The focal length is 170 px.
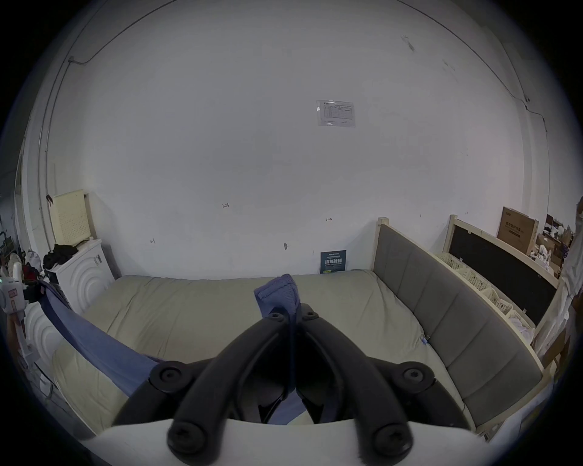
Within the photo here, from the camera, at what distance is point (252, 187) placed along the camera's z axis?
93.5 cm

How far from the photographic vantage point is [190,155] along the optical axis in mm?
840

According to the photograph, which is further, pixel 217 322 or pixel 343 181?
pixel 343 181

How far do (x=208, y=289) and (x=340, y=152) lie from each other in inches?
44.35

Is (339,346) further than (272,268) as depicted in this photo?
No

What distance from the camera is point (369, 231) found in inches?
42.00

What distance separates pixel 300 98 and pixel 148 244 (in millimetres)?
1426

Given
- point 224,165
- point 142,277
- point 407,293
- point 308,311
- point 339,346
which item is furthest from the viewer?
point 142,277

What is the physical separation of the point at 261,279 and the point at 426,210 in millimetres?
1298

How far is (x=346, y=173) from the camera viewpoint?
937 mm

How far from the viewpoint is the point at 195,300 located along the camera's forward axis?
83.1cm

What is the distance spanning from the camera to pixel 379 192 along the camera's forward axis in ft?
3.23

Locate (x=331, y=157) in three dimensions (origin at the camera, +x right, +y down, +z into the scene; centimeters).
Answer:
(22.4, -43.4, 90.4)

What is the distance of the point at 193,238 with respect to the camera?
1008 mm

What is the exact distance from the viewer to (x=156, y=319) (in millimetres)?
641

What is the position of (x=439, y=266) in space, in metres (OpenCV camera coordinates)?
(0.569, 0.127, 0.494)

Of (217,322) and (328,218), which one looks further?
(328,218)

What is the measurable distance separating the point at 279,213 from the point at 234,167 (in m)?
0.37

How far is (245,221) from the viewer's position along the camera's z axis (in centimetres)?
99.7

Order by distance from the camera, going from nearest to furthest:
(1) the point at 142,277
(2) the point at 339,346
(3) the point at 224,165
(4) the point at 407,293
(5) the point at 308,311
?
(2) the point at 339,346
(5) the point at 308,311
(4) the point at 407,293
(3) the point at 224,165
(1) the point at 142,277

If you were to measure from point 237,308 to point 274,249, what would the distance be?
42.4 centimetres

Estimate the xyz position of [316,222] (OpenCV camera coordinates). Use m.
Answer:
(0.149, -0.065, 1.029)

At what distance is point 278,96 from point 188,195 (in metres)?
0.79
